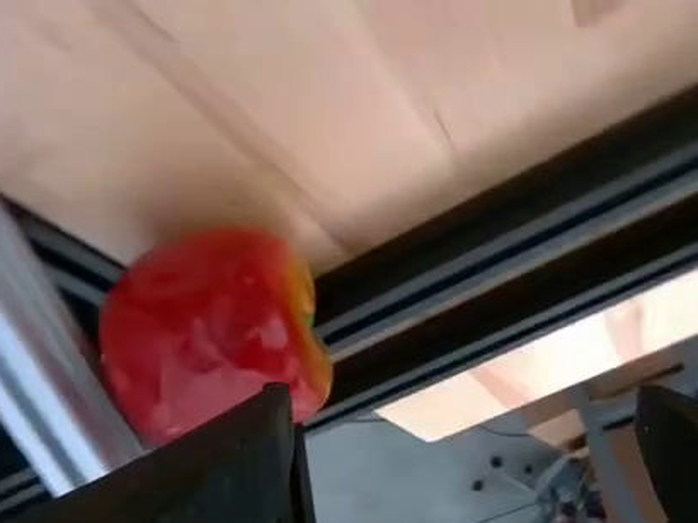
- How far forward until the jaws are level with the red fruit seen at column 213, row 333? (Unit: centimeters)
- 3.2 centimetres
- With a tolerance of 3 centimetres, is the gripper pointed at the red fruit seen at column 213, row 333?
- No
